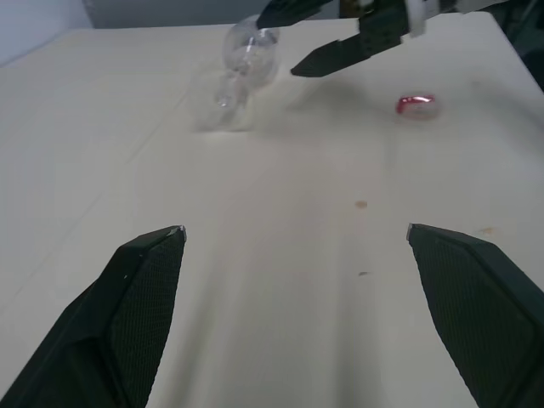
From where this photo was taken, how far away is the spot at pixel 188,132?
A: 71.1 cm
B: 33.6 cm

B

Which object has the greater depth, the spot at pixel 213,351 or the spot at pixel 161,161?
A: the spot at pixel 213,351
B: the spot at pixel 161,161

B

What is the true 3D distance from the spot at pixel 308,297 to the spot at pixel 161,161?
A: 19.1 cm
B: 9.4 cm
C: 4.7 cm
D: 38.7 cm

A

Depth comparison between the spot at pixel 303,278 and the spot at pixel 237,347: which is farther?
A: the spot at pixel 303,278
B: the spot at pixel 237,347

A

How far away from the viewer does the spot at pixel 308,297 sit?
A: 19.3 cm
B: 9.9 cm

A

Tell me the distance from the viewpoint to the spot at pixel 283,316.
A: 12.6 cm
B: 18.5 cm
C: 27.3 cm
D: 8.5 cm

B

